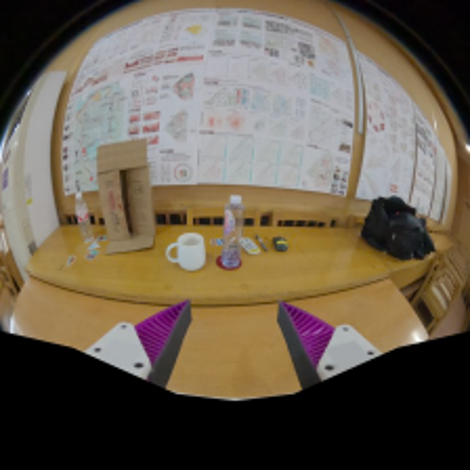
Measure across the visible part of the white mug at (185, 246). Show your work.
True span ≈ 11.4 cm
Edge pixels: (185, 233), (185, 269)
Span in pixels = 269 - 233 = 36 px
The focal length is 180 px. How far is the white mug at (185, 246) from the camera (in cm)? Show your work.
Depth = focal length · true span / span in pixels = 180 · 11.4 / 36 = 57.0 cm
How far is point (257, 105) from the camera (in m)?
0.667
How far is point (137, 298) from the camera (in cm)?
46.4
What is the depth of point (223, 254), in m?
0.594
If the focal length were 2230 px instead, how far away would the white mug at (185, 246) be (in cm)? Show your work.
Depth = focal length · true span / span in pixels = 2230 · 11.4 / 36 = 706.2 cm
